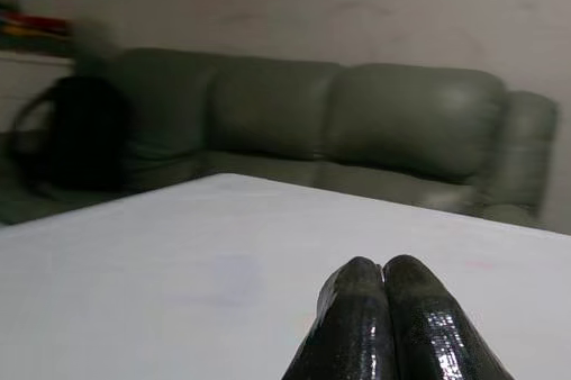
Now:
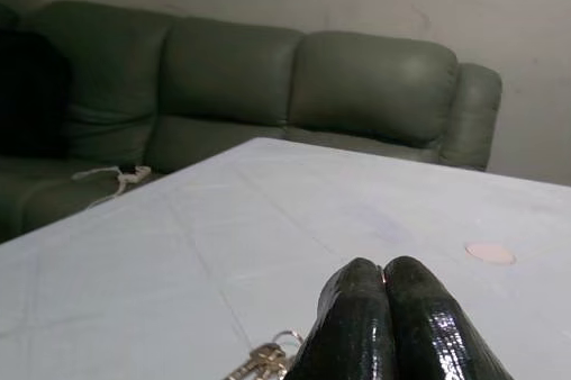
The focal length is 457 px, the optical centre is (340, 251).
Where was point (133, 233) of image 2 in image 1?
out of view
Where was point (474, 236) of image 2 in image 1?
hidden
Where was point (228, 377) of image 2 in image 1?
out of view
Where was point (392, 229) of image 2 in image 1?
[229, 285]
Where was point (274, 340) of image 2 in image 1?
out of view
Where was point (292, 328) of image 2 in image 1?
out of view
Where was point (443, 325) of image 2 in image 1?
on the gripper
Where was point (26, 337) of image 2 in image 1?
out of view
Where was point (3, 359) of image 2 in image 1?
out of view
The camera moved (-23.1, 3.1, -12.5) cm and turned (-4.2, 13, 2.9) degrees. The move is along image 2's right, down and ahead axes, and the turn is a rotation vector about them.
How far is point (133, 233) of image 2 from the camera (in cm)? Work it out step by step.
Match in image 1: out of view, so can't triangulate
Depth by eye ≈ 38.3 cm
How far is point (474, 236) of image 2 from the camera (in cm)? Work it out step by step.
Match in image 1: hidden, so can't triangulate
Depth by eye ≈ 49.5 cm
